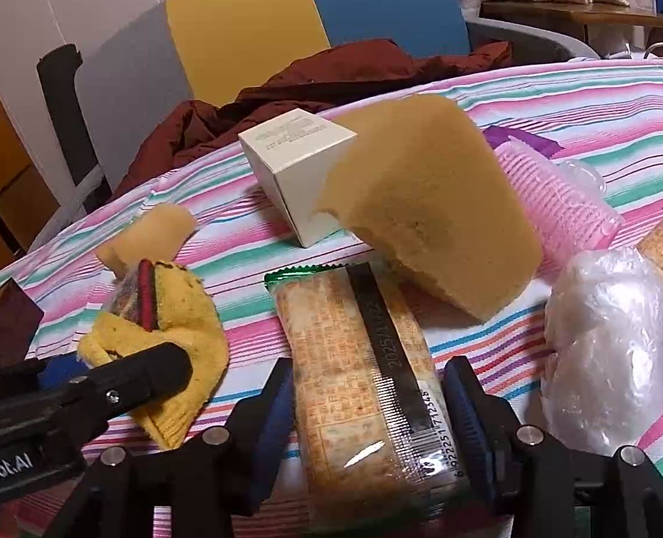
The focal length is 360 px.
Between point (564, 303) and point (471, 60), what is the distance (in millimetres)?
524

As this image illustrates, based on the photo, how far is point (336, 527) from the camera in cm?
8.3

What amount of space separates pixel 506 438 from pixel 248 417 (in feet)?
0.209

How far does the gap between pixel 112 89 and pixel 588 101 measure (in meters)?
1.112

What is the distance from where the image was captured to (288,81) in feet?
1.637

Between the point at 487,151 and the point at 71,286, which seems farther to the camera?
the point at 71,286

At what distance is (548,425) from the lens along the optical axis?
0.091 m

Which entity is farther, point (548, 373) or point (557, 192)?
point (557, 192)

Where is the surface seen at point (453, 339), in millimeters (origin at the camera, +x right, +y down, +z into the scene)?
(46, 28, 132)

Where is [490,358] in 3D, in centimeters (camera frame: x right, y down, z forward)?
(5.8, 3.3, 12.0)

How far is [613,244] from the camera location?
0.441 feet

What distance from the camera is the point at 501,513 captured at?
5.8 centimetres

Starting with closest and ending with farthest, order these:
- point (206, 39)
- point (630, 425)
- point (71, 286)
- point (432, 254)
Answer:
point (630, 425) → point (432, 254) → point (71, 286) → point (206, 39)

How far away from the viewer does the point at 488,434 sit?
0.072 metres

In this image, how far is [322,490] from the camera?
3.44 inches

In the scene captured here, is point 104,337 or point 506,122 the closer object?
point 104,337

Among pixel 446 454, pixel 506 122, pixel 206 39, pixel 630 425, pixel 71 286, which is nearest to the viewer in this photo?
pixel 630 425

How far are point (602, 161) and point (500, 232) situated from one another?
15.1cm

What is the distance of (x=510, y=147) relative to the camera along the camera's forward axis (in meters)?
0.130

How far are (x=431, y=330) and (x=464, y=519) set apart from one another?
0.076 meters

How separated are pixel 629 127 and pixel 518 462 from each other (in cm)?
28.6

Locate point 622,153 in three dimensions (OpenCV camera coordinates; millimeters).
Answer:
(199, -82, 180)

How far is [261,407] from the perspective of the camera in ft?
0.296
